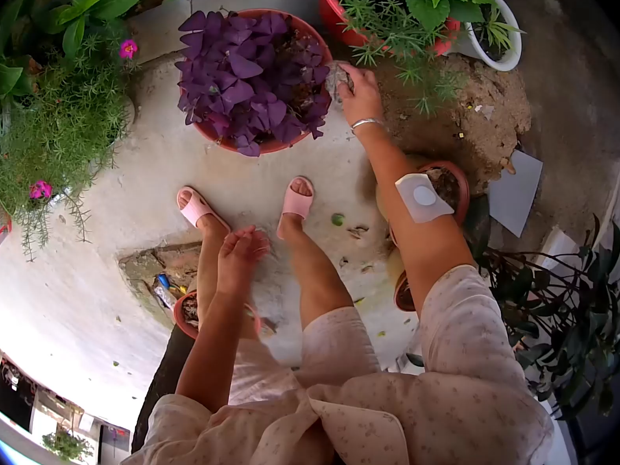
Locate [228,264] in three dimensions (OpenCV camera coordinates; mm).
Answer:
(-137, 55, 393)

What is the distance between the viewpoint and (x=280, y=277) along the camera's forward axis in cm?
105.3

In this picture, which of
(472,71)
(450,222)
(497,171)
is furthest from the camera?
(497,171)

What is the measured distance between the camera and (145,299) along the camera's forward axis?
3.308 feet

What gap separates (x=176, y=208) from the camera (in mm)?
814

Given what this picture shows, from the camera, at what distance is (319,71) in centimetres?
35.5

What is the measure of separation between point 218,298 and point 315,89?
482mm

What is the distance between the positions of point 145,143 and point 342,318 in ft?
2.699

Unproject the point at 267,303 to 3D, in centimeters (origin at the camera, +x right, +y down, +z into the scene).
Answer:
(-20.1, 34.3, 111.9)

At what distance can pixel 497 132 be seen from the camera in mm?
612

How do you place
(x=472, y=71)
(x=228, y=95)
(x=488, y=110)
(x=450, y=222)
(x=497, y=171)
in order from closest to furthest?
(x=450, y=222) → (x=228, y=95) → (x=472, y=71) → (x=488, y=110) → (x=497, y=171)

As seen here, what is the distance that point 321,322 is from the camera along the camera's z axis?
19.09 inches

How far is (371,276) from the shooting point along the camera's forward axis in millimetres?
1241

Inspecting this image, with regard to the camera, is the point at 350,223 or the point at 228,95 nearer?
the point at 228,95

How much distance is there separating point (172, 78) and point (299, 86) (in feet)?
1.464

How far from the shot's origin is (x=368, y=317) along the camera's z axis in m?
1.437

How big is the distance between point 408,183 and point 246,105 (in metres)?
0.280

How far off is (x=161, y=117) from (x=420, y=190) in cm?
78.8

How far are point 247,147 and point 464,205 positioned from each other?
74.2 centimetres

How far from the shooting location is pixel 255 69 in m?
0.279

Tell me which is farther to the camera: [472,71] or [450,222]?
[472,71]

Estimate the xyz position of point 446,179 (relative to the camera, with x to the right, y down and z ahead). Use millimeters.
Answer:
(465, -178, 717)

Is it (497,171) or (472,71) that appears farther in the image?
(497,171)
